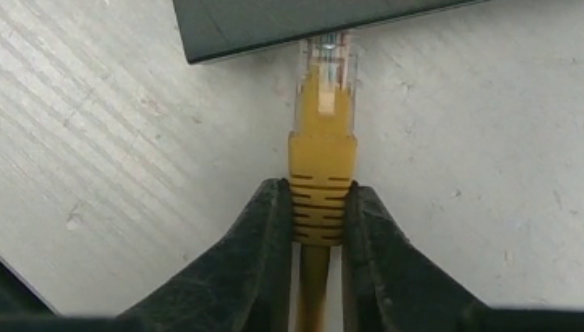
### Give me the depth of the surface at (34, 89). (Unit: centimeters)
15.0 centimeters.

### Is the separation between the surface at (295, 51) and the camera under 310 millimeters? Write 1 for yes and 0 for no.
1

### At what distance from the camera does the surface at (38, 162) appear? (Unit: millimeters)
About 152 millimeters.

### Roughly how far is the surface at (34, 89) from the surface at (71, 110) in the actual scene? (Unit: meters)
About 0.009 meters, straight-line.

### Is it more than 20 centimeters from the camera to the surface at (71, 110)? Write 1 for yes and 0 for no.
0

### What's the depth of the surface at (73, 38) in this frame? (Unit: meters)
The surface at (73, 38) sits about 0.148 meters away.

